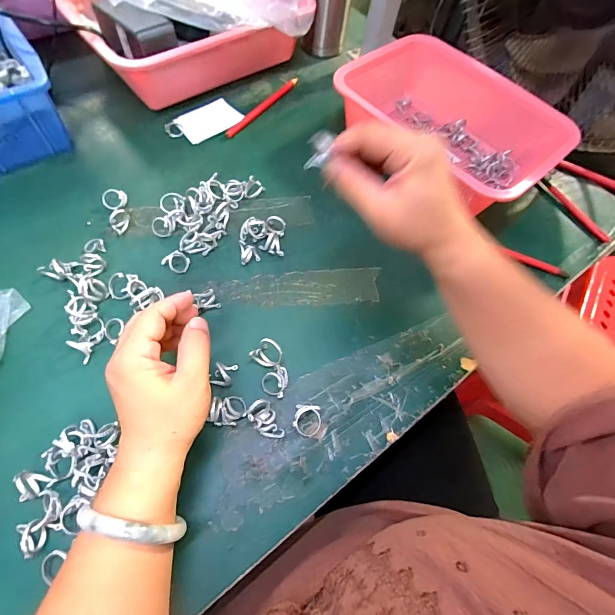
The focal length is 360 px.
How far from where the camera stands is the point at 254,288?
0.377m

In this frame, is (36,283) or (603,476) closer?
(603,476)

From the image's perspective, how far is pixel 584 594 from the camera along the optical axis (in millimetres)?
175

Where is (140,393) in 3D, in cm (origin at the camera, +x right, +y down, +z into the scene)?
(-10.7, 5.5, 22.8)

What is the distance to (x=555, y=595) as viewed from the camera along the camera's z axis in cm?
17.9

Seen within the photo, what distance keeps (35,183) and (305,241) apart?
0.319 meters

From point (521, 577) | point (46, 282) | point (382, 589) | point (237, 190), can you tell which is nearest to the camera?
point (521, 577)

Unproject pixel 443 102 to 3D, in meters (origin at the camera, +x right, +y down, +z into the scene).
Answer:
(0.196, -0.294, 0.511)

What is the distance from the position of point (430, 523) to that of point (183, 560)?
182 millimetres

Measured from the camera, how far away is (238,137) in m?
0.476

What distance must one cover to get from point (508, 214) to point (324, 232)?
26.5 centimetres

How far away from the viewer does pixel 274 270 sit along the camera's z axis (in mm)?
389

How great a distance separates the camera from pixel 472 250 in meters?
0.259

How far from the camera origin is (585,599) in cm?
17.3

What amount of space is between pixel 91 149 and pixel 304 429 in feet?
1.405

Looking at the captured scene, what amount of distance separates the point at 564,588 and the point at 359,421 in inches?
6.71

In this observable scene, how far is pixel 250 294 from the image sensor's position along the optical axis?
373 millimetres

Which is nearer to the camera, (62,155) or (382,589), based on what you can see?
(382,589)

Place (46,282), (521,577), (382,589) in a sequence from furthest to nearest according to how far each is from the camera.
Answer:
(46,282) > (382,589) > (521,577)

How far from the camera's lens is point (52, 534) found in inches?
10.43

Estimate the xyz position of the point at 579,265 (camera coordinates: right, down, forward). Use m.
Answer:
(0.323, -0.050, 0.424)

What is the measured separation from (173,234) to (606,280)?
2.839 ft
